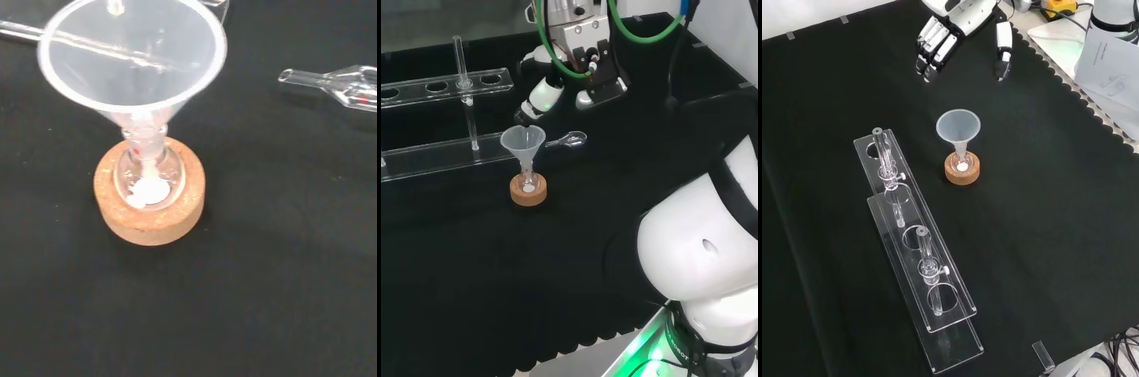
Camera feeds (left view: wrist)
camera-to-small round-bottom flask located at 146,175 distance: 326 millimeters.
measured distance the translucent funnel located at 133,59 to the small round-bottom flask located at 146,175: 84 millimeters.
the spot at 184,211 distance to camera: 334 millimeters.
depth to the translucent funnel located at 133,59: 272 millimeters.
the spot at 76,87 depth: 242 millimeters.
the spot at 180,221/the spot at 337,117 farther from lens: The spot at 337,117.
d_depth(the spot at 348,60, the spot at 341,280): 101 millimeters.
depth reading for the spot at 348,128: 406 millimeters.
